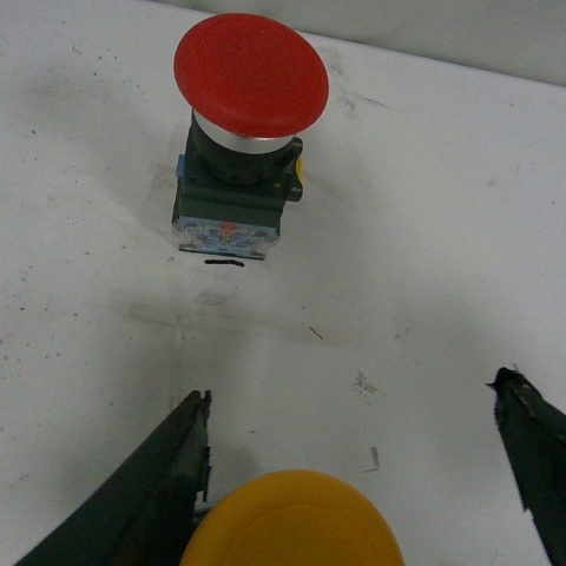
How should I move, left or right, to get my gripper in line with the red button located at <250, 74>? From what I can see, left.
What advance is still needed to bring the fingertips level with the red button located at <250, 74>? About 0.048 meters along the axis.
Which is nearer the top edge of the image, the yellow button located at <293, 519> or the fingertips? The fingertips are closer to the top edge than the yellow button located at <293, 519>.
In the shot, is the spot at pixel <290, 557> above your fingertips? No.
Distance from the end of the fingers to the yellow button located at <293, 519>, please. roughly 0.031 meters
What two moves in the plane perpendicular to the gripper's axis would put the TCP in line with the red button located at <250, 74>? Shift 0.018 meters left and 0.058 meters up.
